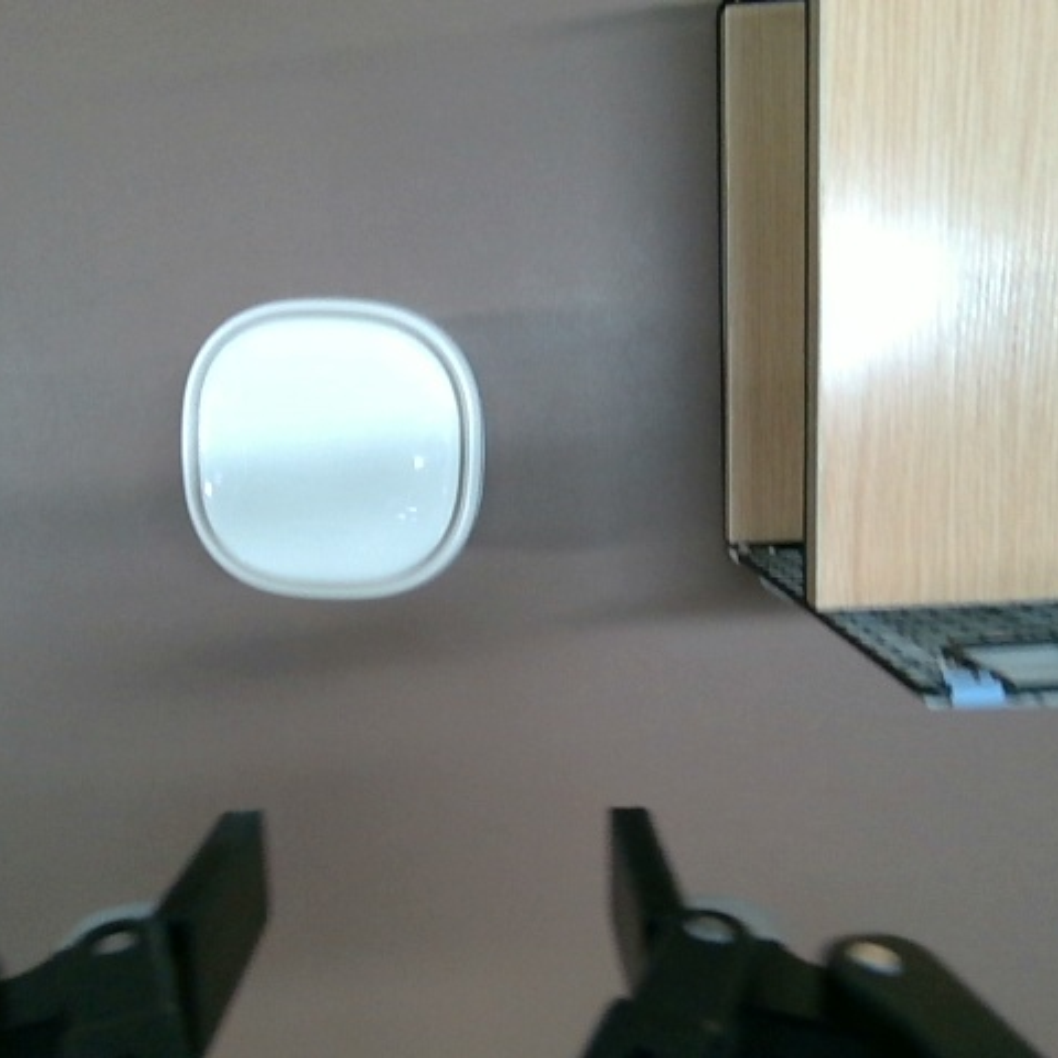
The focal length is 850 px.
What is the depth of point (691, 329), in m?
0.490
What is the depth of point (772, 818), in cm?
53.8
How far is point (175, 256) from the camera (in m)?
0.492
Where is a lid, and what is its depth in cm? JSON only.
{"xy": [333, 413], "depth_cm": 36.9}
